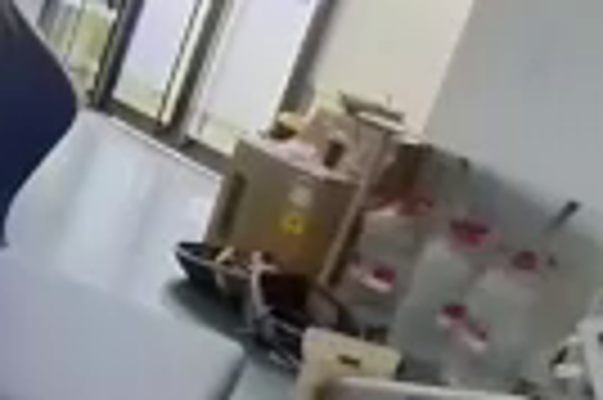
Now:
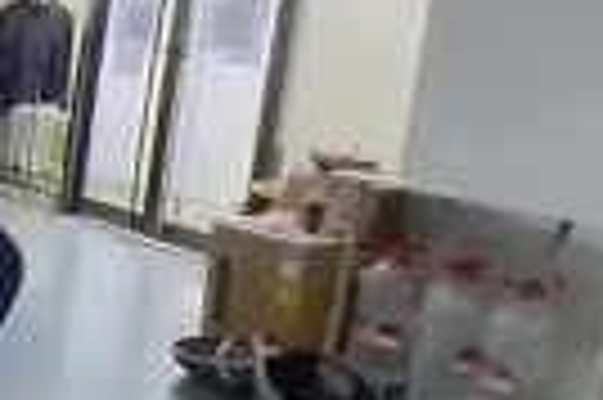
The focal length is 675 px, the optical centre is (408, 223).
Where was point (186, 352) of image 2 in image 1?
[188, 254]
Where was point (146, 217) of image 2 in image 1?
[170, 128]
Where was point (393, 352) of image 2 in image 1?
[383, 295]
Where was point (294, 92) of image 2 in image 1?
[337, 34]
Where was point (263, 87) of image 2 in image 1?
[308, 24]
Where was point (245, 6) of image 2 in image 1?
out of view
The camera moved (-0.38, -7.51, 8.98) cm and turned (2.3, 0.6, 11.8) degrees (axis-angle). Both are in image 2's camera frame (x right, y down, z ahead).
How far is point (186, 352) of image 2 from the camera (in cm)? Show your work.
Same point in image 1: (188, 254)
Lens distortion: too large to triangulate
Depth by eye ≈ 208.0 cm
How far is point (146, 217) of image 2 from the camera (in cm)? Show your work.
Same point in image 1: (170, 128)
Lens distortion: too large to triangulate
Depth by eye ≈ 387.4 cm
